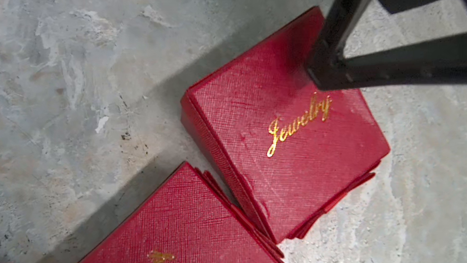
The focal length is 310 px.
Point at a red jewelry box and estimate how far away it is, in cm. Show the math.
Position in the image: (293, 143)
Opposite edges: (243, 54), (338, 200)
Size in the image = √((338 - 243)² + (200 - 54)²) = 174 px
Actual size ≈ 8.9 cm
Depth = focal length · actual size / size in the image = 310 · 8.9 / 174 = 15.9 cm
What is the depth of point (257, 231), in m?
0.160
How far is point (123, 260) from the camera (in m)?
0.145
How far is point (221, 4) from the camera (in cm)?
22.1
